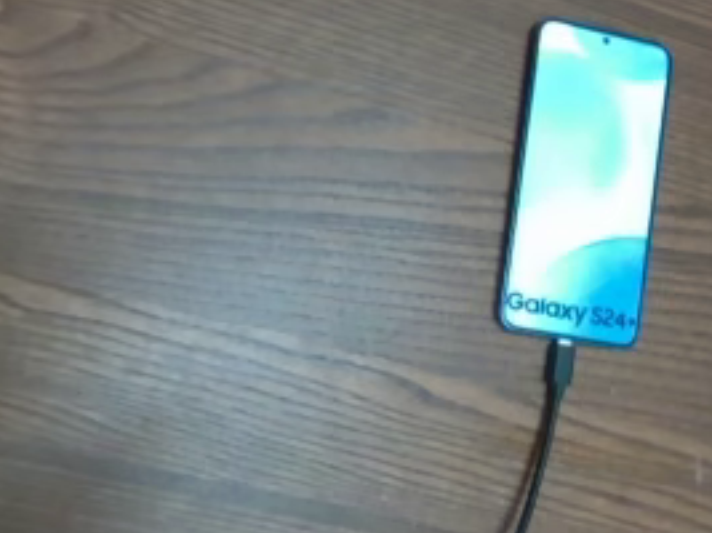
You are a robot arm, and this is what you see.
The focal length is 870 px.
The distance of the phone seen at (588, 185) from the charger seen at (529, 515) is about 16.7 cm.
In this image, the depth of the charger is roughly 42.7 cm.
